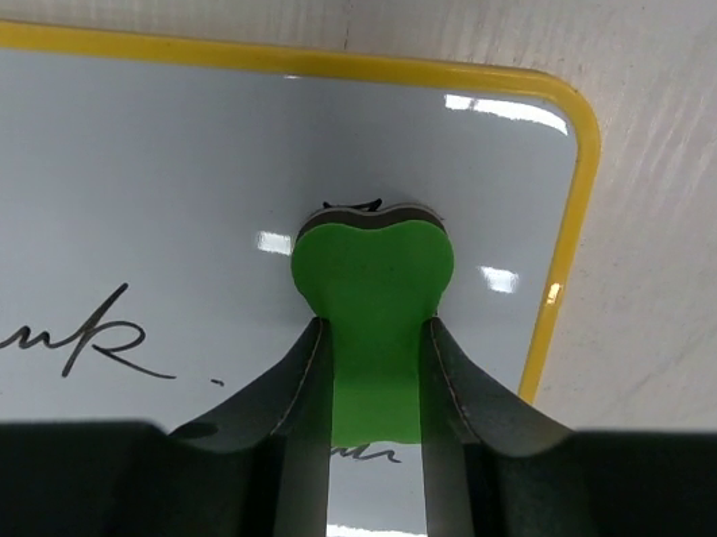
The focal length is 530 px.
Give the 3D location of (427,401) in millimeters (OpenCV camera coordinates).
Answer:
(15, 28, 112)

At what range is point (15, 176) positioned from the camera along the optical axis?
14.3cm

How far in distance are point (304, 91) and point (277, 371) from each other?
2.79 inches

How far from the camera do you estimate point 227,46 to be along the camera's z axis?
0.420 feet

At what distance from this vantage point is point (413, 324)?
136mm

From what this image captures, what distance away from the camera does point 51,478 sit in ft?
0.11

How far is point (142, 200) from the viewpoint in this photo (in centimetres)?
14.5

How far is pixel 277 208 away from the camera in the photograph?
0.15 m

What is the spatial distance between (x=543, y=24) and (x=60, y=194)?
13.3 centimetres

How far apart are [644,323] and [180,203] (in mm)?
143

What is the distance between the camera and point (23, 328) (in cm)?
16.2

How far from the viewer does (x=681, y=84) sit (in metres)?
0.13

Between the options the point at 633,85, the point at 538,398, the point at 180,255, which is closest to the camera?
the point at 633,85

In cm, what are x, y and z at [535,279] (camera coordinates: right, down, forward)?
(5.2, 0.3, 15.4)

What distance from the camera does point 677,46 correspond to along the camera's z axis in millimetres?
127

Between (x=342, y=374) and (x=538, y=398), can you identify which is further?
(x=538, y=398)

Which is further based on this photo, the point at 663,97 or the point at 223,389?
the point at 223,389

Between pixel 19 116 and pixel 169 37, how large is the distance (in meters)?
0.04

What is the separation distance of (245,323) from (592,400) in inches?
4.59

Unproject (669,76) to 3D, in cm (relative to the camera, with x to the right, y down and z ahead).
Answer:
(7.9, -4.9, 13.0)

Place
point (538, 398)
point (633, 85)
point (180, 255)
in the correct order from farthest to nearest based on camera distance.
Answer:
point (538, 398) → point (180, 255) → point (633, 85)
